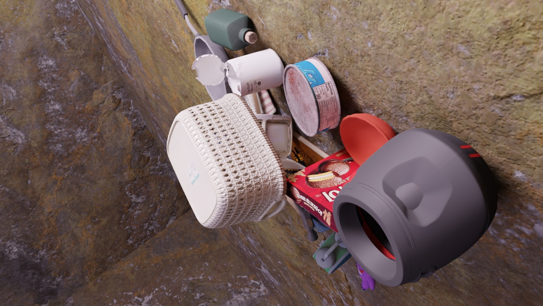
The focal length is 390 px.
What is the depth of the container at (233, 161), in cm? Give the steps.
Endpoints: (201, 104), (251, 221)
Physical span ~ 23.8 cm
Apparent span = sqrt((251 - 201)**2 + (221 - 104)**2) = 127 px
Distance from the camera = focal length * physical span / apparent span = 390 * 23.8 / 127 = 73.1 cm
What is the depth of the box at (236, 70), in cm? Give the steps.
Endpoints: (197, 77), (284, 69)
Physical span ~ 17.3 cm
Apparent span = sqrt((284 - 197)**2 + (77 - 69)**2) = 87 px
Distance from the camera = focal length * physical span / apparent span = 390 * 17.3 / 87 = 77.6 cm
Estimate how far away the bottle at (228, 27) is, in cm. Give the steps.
Endpoints: (205, 28), (253, 28)
Physical span ~ 9.6 cm
Apparent span = 253 - 205 = 48 px
Distance from the camera = focal length * physical span / apparent span = 390 * 9.6 / 48 = 78.0 cm
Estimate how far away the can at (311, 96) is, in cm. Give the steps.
Endpoints: (300, 61), (324, 131)
Physical span ~ 12.8 cm
Apparent span = sqrt((324 - 300)**2 + (131 - 61)**2) = 74 px
Distance from the camera = focal length * physical span / apparent span = 390 * 12.8 / 74 = 67.5 cm
